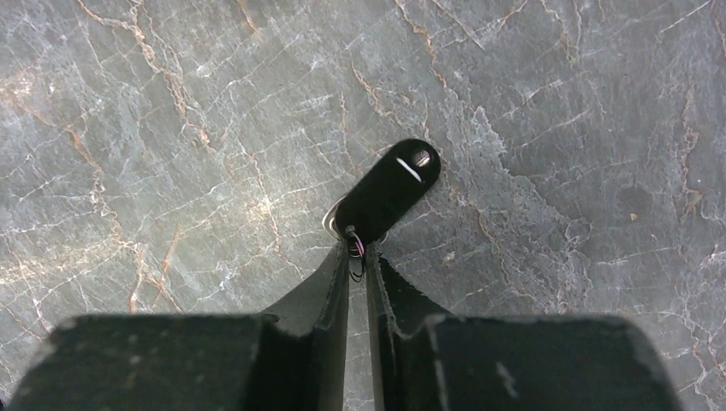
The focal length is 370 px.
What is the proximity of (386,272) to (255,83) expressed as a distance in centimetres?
8.5

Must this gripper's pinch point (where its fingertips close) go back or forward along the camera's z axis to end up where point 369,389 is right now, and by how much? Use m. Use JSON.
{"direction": "forward", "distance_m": 0.022}

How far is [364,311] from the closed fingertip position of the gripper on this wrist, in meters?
0.031

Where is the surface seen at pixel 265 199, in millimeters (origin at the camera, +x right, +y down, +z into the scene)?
(-38, -3, 149)

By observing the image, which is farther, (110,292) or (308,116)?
(110,292)

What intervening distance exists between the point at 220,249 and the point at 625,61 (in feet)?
0.560

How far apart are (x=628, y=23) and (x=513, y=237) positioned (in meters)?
0.086

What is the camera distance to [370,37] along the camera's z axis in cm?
13.2

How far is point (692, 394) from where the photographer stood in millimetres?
167

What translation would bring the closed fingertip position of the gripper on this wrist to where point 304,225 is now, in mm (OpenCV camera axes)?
(-22, -9, 2)

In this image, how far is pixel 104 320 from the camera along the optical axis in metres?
0.035

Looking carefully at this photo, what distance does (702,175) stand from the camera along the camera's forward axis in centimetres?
14.1

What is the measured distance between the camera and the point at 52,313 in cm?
16.6

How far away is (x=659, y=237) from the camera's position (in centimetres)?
14.8

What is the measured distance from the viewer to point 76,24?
13.4 cm

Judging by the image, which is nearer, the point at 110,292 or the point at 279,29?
the point at 279,29

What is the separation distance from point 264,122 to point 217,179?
31mm

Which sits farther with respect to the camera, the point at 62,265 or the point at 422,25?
the point at 62,265

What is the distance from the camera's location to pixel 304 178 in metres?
0.146

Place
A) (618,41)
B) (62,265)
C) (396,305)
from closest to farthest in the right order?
(396,305)
(618,41)
(62,265)

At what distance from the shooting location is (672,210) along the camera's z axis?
0.476ft

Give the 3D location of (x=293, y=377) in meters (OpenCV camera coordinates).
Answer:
(-0.009, 0.023, 0.050)

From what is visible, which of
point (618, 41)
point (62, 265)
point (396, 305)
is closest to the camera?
point (396, 305)

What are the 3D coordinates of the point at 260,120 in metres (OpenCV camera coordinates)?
(-0.038, -0.033, 0.141)

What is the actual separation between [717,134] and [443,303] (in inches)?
4.76

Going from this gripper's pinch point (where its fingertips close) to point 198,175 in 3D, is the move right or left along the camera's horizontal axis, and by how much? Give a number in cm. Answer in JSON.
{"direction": "left", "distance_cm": 6.3}

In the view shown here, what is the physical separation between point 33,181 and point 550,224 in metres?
0.211
